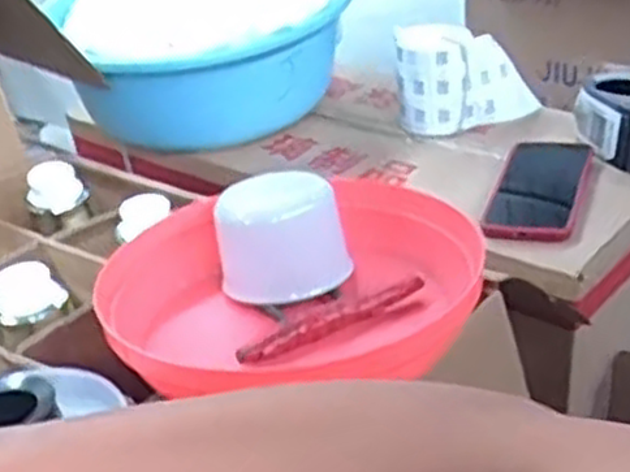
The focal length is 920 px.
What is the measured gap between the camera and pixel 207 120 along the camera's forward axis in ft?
3.489

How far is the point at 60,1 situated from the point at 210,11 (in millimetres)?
181

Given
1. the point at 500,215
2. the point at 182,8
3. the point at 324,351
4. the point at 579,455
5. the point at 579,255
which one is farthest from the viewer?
the point at 182,8

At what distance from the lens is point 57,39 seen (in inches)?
35.98

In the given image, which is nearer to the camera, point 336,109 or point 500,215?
point 500,215

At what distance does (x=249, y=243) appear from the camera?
0.586 metres

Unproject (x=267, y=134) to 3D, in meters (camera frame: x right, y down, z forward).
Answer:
(-0.055, -0.116, 1.080)

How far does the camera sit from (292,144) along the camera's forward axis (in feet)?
3.454

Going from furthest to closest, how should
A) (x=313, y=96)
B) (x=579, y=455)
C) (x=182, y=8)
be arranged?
(x=182, y=8) > (x=313, y=96) > (x=579, y=455)

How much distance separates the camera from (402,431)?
30.0 cm

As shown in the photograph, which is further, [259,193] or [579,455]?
[259,193]

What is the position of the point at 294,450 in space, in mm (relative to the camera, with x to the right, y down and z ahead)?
(-7, 71, 301)

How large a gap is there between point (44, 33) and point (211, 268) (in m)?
0.397

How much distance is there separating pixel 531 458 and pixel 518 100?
0.807 meters

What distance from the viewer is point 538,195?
3.064 feet

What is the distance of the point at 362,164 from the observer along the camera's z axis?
3.300 ft

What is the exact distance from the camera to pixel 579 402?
1028 mm

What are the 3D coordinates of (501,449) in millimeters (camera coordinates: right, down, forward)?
(60, 69, 291)

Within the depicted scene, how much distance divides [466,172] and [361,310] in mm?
437

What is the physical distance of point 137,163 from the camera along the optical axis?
112.2cm

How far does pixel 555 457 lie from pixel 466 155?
705 mm

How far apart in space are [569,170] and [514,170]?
5.4 centimetres

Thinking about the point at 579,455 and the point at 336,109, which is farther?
the point at 336,109
